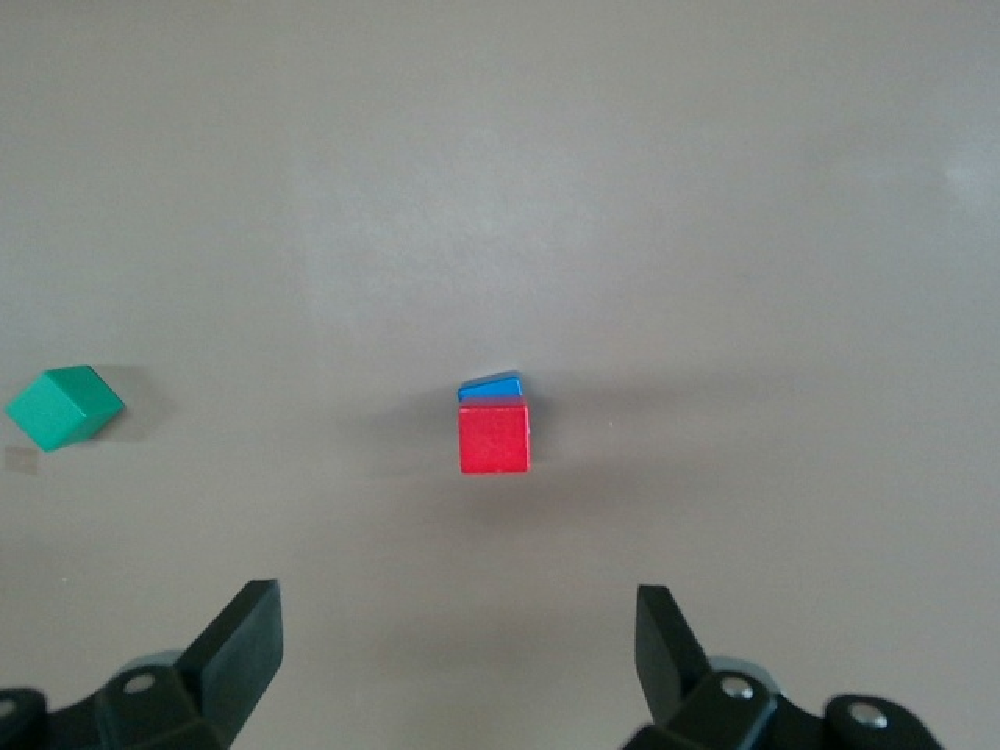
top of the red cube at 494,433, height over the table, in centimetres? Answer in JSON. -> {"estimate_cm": 9.7}
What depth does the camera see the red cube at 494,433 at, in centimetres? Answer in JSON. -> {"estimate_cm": 43.1}
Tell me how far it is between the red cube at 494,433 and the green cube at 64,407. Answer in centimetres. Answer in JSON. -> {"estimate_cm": 34.9}
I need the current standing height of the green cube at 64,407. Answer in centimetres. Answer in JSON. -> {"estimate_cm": 5.0}
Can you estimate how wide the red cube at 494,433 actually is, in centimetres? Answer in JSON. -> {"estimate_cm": 4.9}
